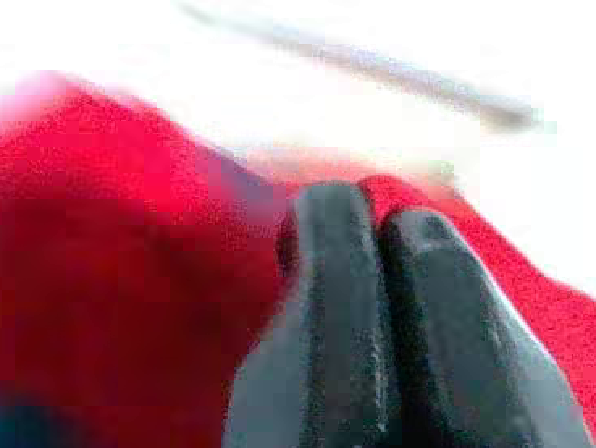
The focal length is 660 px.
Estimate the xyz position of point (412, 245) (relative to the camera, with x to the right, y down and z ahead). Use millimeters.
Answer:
(14, 2, 78)

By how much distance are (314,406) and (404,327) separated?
16 millimetres

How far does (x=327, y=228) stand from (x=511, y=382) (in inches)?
1.09

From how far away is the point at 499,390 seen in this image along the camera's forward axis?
0.196 feet

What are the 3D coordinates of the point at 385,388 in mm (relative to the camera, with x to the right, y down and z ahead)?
(8, 15, 60)

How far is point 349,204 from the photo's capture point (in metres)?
0.085

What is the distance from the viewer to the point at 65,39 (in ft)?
0.974

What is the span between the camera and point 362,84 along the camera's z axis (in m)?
0.268

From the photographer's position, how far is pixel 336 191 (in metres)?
0.090

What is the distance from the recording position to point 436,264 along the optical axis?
0.073 meters

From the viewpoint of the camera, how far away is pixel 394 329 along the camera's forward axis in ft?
0.236

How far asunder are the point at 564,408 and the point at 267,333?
29 mm

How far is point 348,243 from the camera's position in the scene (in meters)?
0.075

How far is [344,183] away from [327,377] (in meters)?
0.039

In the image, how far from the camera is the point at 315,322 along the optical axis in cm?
6.3

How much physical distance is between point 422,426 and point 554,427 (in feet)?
0.038

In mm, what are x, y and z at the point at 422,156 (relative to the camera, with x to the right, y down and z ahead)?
(50, -28, 263)
